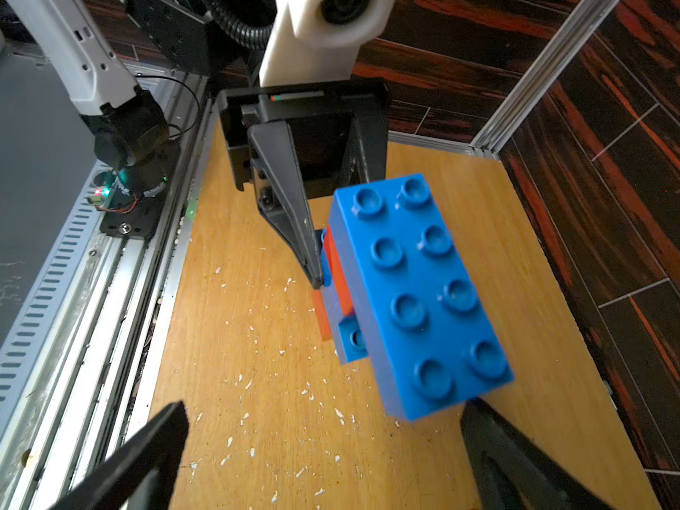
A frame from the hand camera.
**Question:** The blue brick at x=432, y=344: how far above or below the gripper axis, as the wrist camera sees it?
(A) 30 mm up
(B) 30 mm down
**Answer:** A

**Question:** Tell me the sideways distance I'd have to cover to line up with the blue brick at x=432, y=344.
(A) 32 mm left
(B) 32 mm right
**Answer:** B

